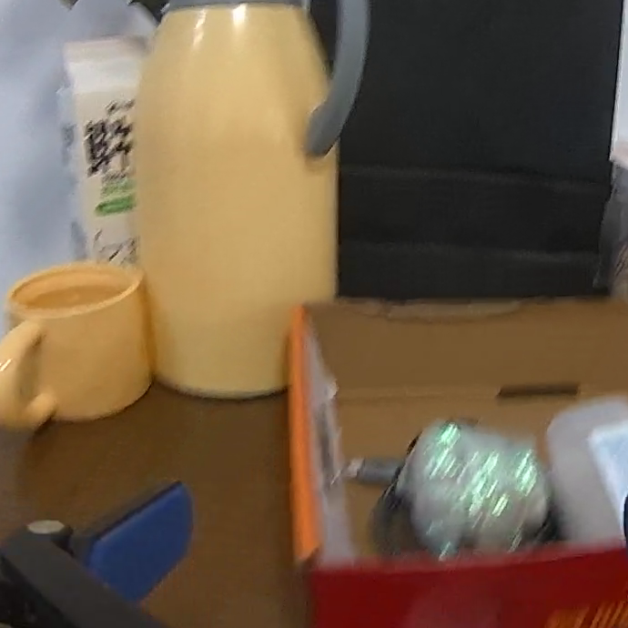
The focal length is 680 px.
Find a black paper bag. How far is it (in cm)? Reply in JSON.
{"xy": [479, 111], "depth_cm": 53.1}
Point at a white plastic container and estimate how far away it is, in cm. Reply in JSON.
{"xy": [598, 465], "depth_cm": 26.9}
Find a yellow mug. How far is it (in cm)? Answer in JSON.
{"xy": [74, 356], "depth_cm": 38.7}
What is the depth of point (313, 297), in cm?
44.7
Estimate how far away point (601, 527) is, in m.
0.253
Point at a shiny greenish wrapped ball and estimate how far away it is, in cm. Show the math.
Pixel: (479, 484)
Opposite edges: (401, 492), (547, 484)
Size in the image = √((547 - 401)² + (492 - 484)²) = 146 px
Physical size ≈ 6.7 cm
Distance = focal length × physical size / size in the image = 680 × 6.7 / 146 = 31.2 cm
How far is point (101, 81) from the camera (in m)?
0.449
